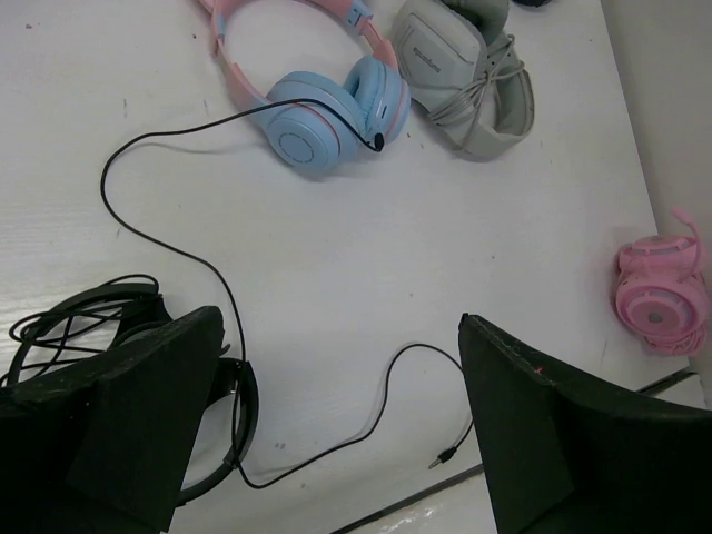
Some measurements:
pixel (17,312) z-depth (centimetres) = 28.9
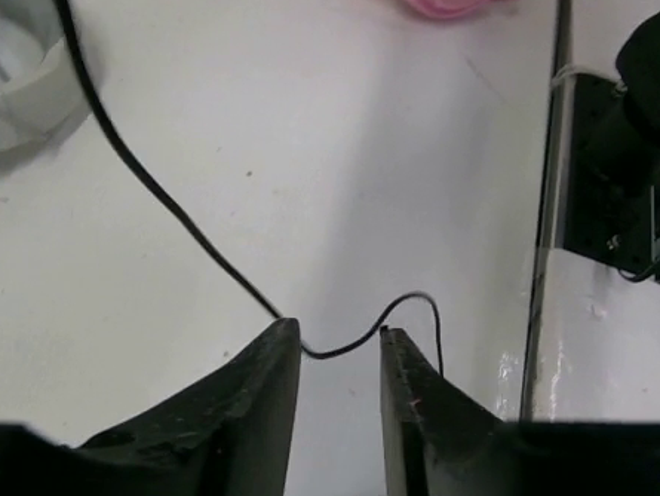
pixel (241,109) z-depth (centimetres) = 44.9
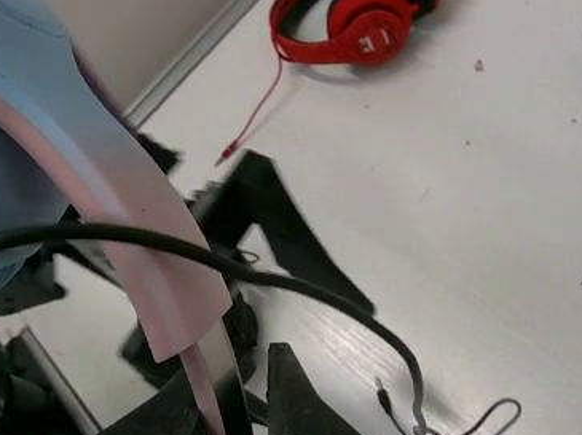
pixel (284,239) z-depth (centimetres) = 38.4
